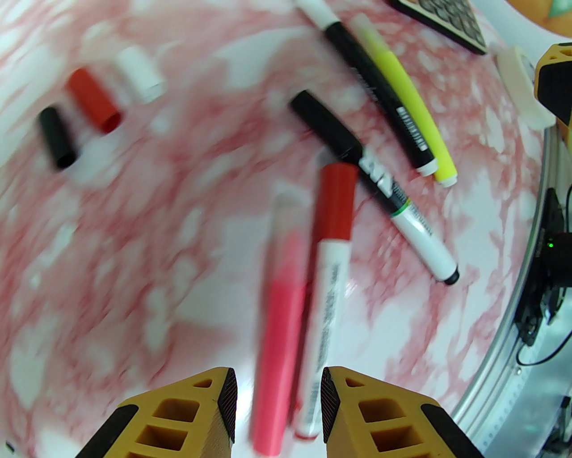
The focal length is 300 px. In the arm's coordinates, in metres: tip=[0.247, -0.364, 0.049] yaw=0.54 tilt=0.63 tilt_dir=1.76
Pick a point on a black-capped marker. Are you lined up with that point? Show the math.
Black-capped marker: pixel (379, 192)
Where the gripper would land if lowered vertically: (237, 338)
Gap right in the picture ≈ 0.071 m
Gap up in the picture ≈ 0.070 m
Picture right, in the arm's axes = (cos(yaw), sin(yaw)) = (cos(0.54), sin(0.54)) = (0.858, 0.514)
Picture up, in the arm's axes = (-sin(yaw), cos(yaw)) = (-0.514, 0.858)
Move = gap right * picture right + gap up * picture up = 0.071 * (0.858, 0.514) + 0.070 * (-0.514, 0.858) = (0.025, 0.097) m
Goal = tip + move = (0.247, -0.364) + (0.025, 0.097) = (0.272, -0.267) m
Distance to move = sqrt(0.025^2 + 0.097^2) = 0.100 m
Lined up (within 0.02 m)? 0.100 >= 0.02, so no
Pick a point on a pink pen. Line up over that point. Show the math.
Pink pen: pixel (279, 330)
Where the gripper would land if lowered vertically: (237, 338)
Gap right in the picture ≈ 0.017 m
Gap up in the picture ≈ 0.005 m
Picture right, in the arm's axes = (cos(yaw), sin(yaw)) = (cos(0.54), sin(0.54)) = (0.858, 0.514)
Picture up, in the arm's axes = (-sin(yaw), cos(yaw)) = (-0.514, 0.858)
Move = gap right * picture right + gap up * picture up = 0.017 * (0.858, 0.514) + 0.005 * (-0.514, 0.858) = (0.012, 0.013) m
Goal = tip + move = (0.247, -0.364) + (0.012, 0.013) = (0.259, -0.351) m
Distance to move = sqrt(0.012^2 + 0.013^2) = 0.018 m
Lined up already (within 0.02 m)? 0.018 < 0.02, so yes
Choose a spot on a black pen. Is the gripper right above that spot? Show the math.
Black pen: pixel (379, 98)
Where the gripper would land if lowered vertically: (237, 338)
Gap right in the picture ≈ 0.080 m
Gap up in the picture ≈ 0.132 m
Picture right, in the arm's axes = (cos(yaw), sin(yaw)) = (cos(0.54), sin(0.54)) = (0.858, 0.514)
Picture up, in the arm's axes = (-sin(yaw), cos(yaw)) = (-0.514, 0.858)
Move = gap right * picture right + gap up * picture up = 0.080 * (0.858, 0.514) + 0.132 * (-0.514, 0.858) = (0.001, 0.154) m
Goal = tip + move = (0.247, -0.364) + (0.001, 0.154) = (0.248, -0.210) m
Distance to move = sqrt(0.001^2 + 0.154^2) = 0.154 m
Lined up (within 0.02 m)? 0.154 >= 0.02, so no
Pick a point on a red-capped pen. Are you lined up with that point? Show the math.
Red-capped pen: pixel (334, 250)
Where the gripper would land if lowered vertically: (237, 338)
Gap right in the picture ≈ 0.042 m
Gap up in the picture ≈ 0.041 m
Picture right, in the arm's axes = (cos(yaw), sin(yaw)) = (cos(0.54), sin(0.54)) = (0.858, 0.514)
Picture up, in the arm's axes = (-sin(yaw), cos(yaw)) = (-0.514, 0.858)
Move = gap right * picture right + gap up * picture up = 0.042 * (0.858, 0.514) + 0.041 * (-0.514, 0.858) = (0.015, 0.057) m
Goal = tip + move = (0.247, -0.364) + (0.015, 0.057) = (0.262, -0.307) m
Distance to move = sqrt(0.015^2 + 0.057^2) = 0.059 m
Lined up (within 0.02 m)? 0.059 >= 0.02, so no
